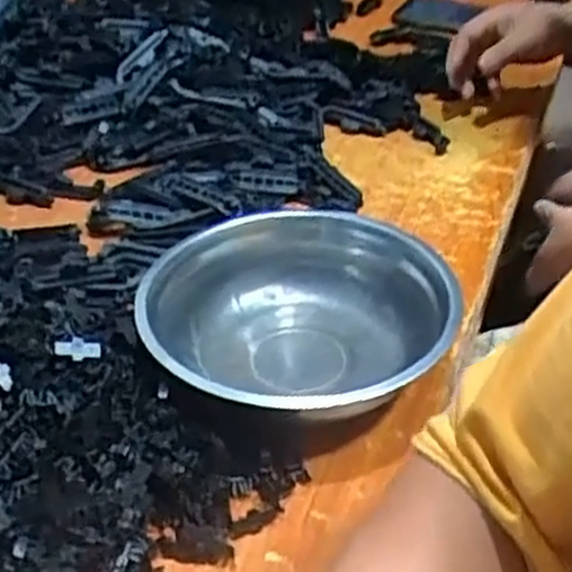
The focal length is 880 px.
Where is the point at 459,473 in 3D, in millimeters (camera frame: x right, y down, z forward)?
(71, 77, 357)

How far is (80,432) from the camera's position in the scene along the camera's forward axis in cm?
49.2

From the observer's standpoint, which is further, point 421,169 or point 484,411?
point 421,169

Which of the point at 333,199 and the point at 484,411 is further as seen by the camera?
the point at 333,199

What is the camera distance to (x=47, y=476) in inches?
18.51

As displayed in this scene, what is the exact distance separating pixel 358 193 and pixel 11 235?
0.985 feet

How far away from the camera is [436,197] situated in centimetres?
78.8

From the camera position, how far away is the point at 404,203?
0.784 meters

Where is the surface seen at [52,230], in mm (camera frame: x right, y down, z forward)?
(-191, -45, 721)

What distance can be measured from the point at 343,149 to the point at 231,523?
470 millimetres

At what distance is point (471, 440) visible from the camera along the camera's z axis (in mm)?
349

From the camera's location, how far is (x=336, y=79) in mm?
930

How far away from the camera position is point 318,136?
0.852 m

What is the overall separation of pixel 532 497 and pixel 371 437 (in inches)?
8.39

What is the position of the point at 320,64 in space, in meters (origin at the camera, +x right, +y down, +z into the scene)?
(0.036, -0.232, 0.927)

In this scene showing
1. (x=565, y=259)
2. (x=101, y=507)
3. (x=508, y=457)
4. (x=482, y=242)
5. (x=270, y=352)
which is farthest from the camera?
(x=565, y=259)

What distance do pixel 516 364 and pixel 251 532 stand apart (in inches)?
8.09

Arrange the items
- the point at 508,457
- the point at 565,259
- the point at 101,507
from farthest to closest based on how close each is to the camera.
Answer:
the point at 565,259
the point at 101,507
the point at 508,457

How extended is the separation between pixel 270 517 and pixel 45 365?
0.161 metres

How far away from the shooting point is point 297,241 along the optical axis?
648 millimetres

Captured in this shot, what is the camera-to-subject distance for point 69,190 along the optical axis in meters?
0.789

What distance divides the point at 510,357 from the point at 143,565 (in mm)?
233

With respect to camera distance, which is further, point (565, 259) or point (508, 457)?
point (565, 259)
